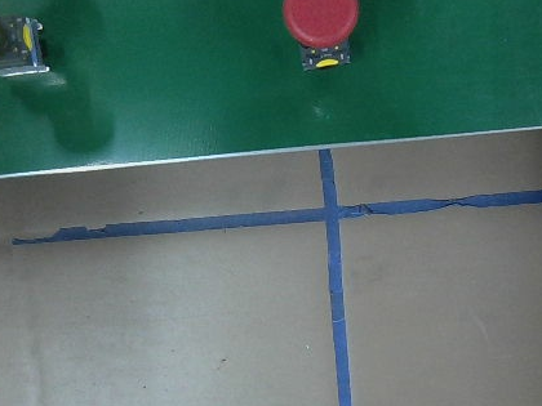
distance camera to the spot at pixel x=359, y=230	460mm
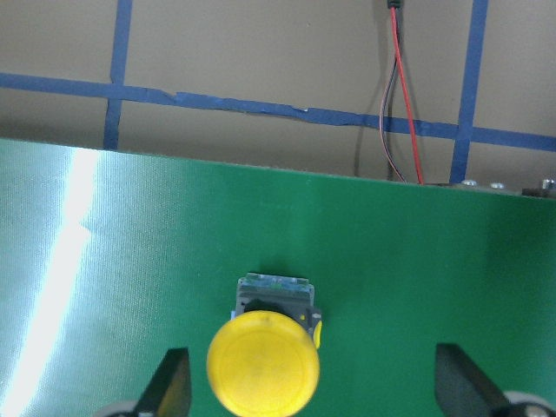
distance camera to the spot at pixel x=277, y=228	206mm
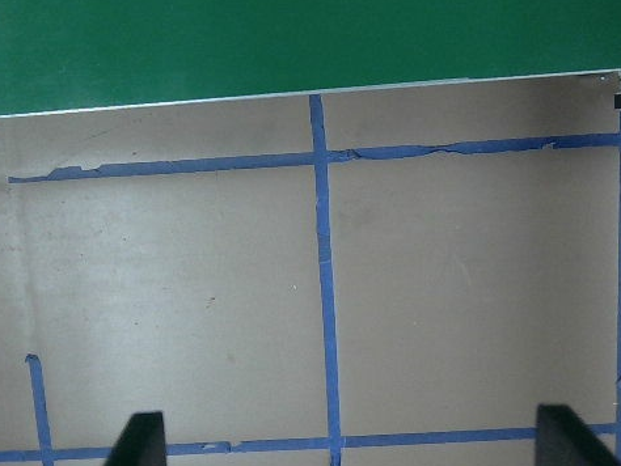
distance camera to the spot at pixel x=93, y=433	525mm
